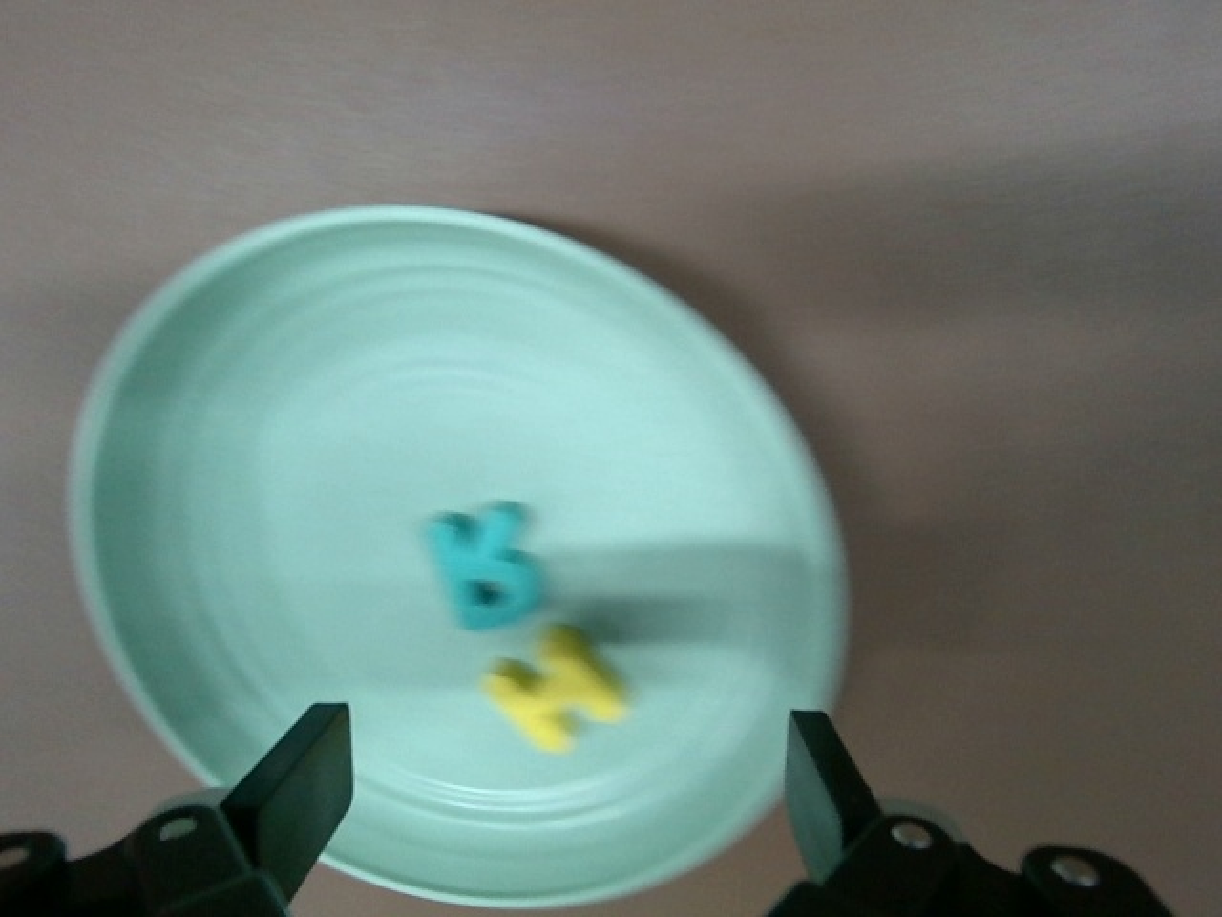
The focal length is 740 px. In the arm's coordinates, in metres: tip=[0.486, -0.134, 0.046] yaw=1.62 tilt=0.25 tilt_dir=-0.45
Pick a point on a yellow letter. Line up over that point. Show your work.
Yellow letter: at (554, 688)
Going straight down, the gripper lands at: (601, 632)
Error right in the picture ≈ -0.013 m
Error up in the picture ≈ -0.014 m
Picture right, in the arm's axes = (cos(yaw), sin(yaw)) = (cos(1.62), sin(1.62)) = (-0.049, 0.999)
Picture up, in the arm's axes = (-sin(yaw), cos(yaw)) = (-0.999, -0.049)
Move = error right * picture right + error up * picture up = -0.013 * (-0.049, 0.999) + (-0.014) * (-0.999, -0.049) = (0.015, -0.012) m
New position = tip + move = (0.486, -0.134) + (0.015, -0.012) = (0.501, -0.146) m
Length of the move = sqrt(0.015^2 + (-0.012)^2) = 0.019 m
Lined up before moving (within 0.02 m)? 0.019 < 0.02, so yes
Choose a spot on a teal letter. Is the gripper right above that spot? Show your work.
Teal letter: at (485, 566)
Going straight down, the gripper lands at: (601, 632)
Error right in the picture ≈ -0.030 m
Error up in the picture ≈ 0.023 m
Picture right, in the arm's axes = (cos(yaw), sin(yaw)) = (cos(1.62), sin(1.62)) = (-0.049, 0.999)
Picture up, in the arm's axes = (-sin(yaw), cos(yaw)) = (-0.999, -0.049)
Move = error right * picture right + error up * picture up = -0.030 * (-0.049, 0.999) + 0.023 * (-0.999, -0.049) = (-0.022, -0.031) m
New position = tip + move = (0.486, -0.134) + (-0.022, -0.031) = (0.464, -0.165) m
Length of the move = sqrt((-0.022)^2 + (-0.031)^2) = 0.038 m
Lined up (within 0.02 m)? 0.038 >= 0.02, so no
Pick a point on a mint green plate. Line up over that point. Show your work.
Mint green plate: at (193, 383)
Going straight down, the gripper lands at: (601, 632)
Error right in the picture ≈ -0.106 m
Error up in the picture ≈ 0.073 m
Picture right, in the arm's axes = (cos(yaw), sin(yaw)) = (cos(1.62), sin(1.62)) = (-0.049, 0.999)
Picture up, in the arm's axes = (-sin(yaw), cos(yaw)) = (-0.999, -0.049)
Move = error right * picture right + error up * picture up = -0.106 * (-0.049, 0.999) + 0.073 * (-0.999, -0.049) = (-0.068, -0.109) m
New position = tip + move = (0.486, -0.134) + (-0.068, -0.109) = (0.418, -0.243) m
Length of the move = sqrt((-0.068)^2 + (-0.109)^2) = 0.128 m
Lined up before moving (within 0.02 m)? 0.128 >= 0.02, so no
